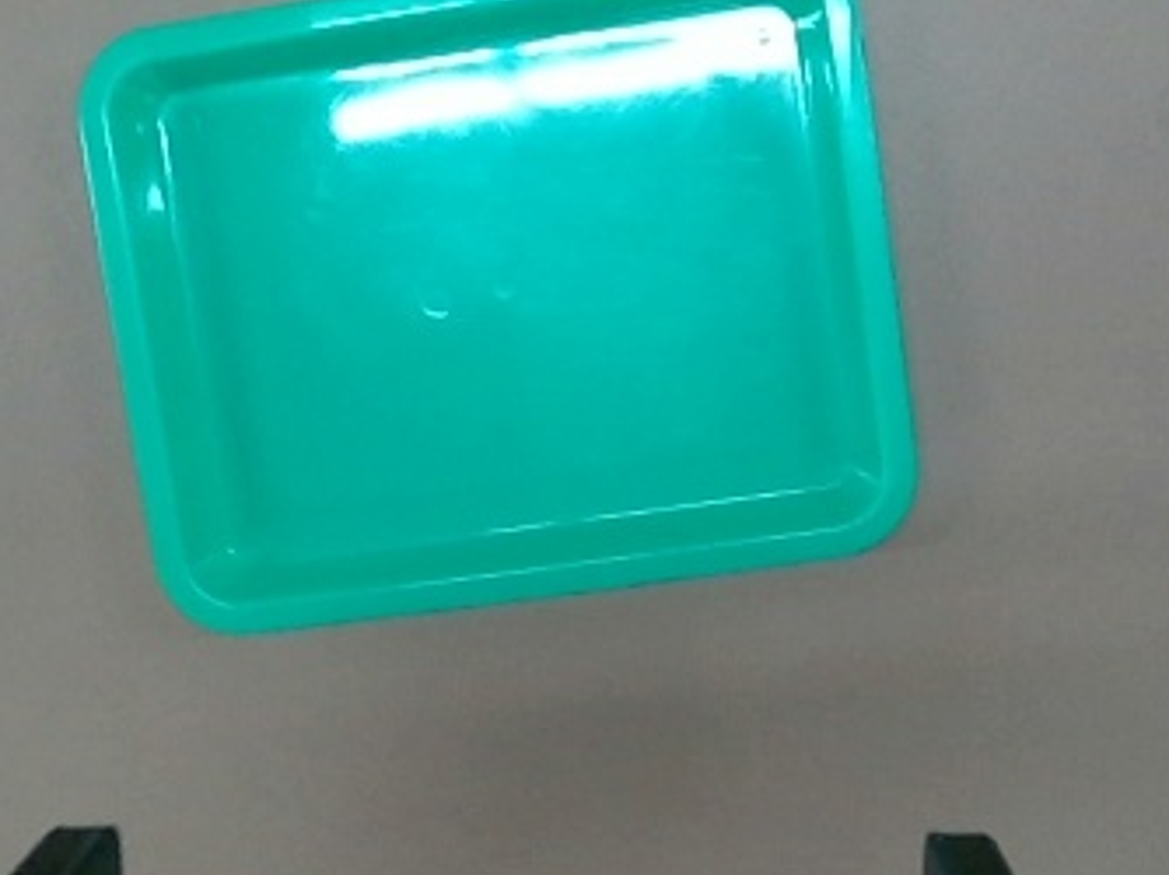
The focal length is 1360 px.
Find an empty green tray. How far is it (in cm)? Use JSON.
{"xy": [498, 285], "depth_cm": 59.7}
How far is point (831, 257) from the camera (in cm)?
58.6
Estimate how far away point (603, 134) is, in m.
0.590
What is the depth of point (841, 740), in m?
0.606
